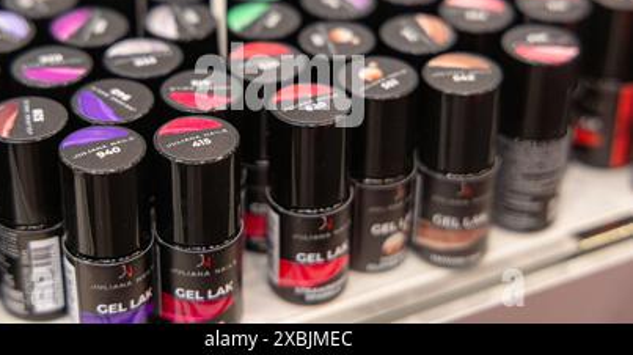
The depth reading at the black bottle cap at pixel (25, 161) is 54 centimeters.
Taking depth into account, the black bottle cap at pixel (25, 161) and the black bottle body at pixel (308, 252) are 9 centimeters apart.
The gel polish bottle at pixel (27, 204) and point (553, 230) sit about 17 centimeters from each other.
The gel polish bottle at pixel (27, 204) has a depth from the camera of 55 centimeters.
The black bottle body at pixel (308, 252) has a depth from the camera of 56 centimeters.
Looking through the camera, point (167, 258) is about 55 centimeters away.
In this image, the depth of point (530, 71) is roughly 59 centimeters.
